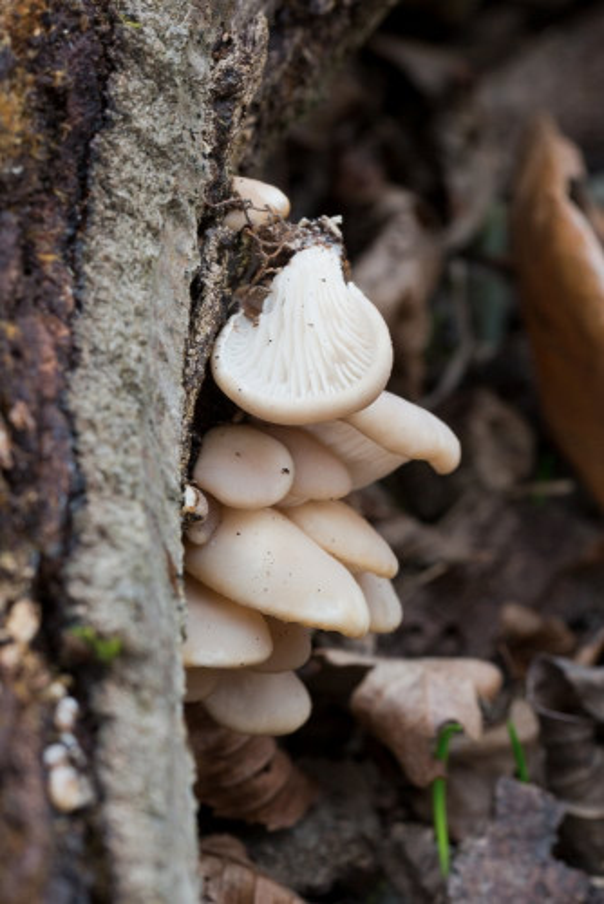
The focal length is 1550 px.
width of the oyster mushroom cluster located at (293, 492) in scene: 5.0 centimeters
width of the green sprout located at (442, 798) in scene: 0.3 centimeters
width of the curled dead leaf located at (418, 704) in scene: 3.4 centimeters
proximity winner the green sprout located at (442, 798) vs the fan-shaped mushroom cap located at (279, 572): The fan-shaped mushroom cap
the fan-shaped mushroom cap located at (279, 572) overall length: 3.7 centimeters
